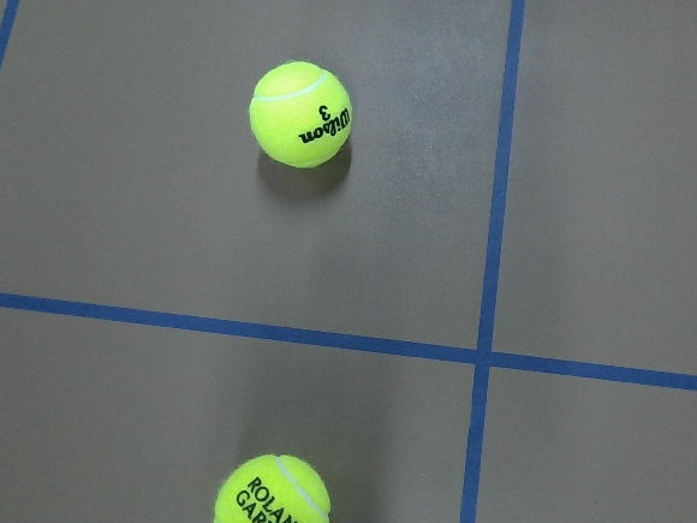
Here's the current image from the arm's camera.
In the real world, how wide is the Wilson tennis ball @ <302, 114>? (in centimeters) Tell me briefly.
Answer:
My estimate is 6.8 centimeters.
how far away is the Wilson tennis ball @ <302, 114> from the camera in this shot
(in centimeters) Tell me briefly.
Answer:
35.2 centimeters or so.
